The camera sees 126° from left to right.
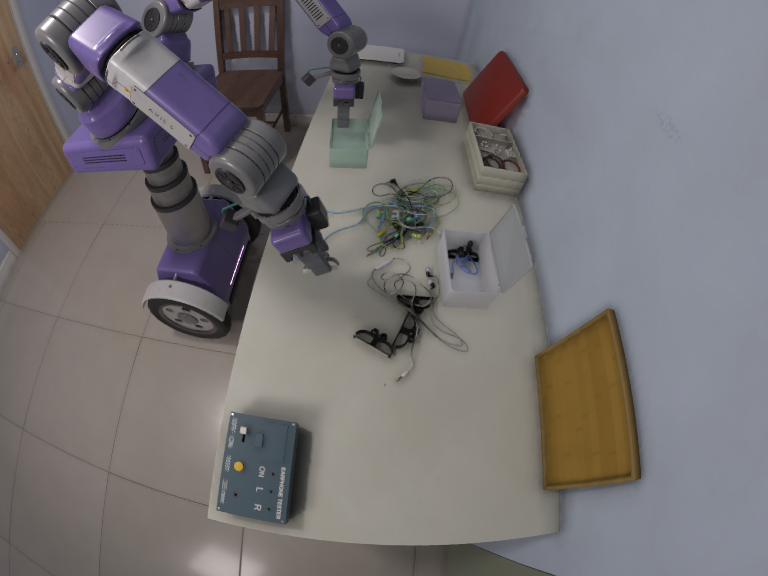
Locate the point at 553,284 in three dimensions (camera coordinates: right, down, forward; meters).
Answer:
(0.327, -0.007, 0.621)

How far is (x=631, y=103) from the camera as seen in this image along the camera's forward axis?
0.381 m

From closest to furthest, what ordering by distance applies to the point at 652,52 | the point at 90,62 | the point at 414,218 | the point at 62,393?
1. the point at 90,62
2. the point at 652,52
3. the point at 414,218
4. the point at 62,393

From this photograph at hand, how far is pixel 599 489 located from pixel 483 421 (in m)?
0.220

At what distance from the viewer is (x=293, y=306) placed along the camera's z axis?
1.948 feet

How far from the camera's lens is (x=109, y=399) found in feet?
3.577

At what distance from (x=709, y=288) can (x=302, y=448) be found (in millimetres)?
568

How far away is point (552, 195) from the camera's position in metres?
0.644

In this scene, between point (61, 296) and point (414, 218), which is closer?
point (414, 218)

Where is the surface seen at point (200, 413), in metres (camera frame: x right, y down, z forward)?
(-0.693, 0.474, 1.140)

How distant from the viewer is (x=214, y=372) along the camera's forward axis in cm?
123.1

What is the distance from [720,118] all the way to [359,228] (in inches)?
25.12

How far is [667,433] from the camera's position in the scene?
0.286 metres

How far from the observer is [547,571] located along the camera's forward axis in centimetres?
42.0

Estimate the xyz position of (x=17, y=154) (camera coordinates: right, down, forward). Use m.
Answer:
(-2.241, -0.816, 1.172)

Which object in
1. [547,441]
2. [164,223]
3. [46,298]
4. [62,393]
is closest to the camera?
[547,441]

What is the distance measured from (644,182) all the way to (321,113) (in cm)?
84.4

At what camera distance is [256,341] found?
0.552 meters

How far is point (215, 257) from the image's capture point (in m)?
1.138

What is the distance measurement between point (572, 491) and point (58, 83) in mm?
1144

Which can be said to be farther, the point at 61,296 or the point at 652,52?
the point at 61,296

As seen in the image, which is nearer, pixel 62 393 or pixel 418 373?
pixel 418 373

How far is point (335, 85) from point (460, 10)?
1.289 meters
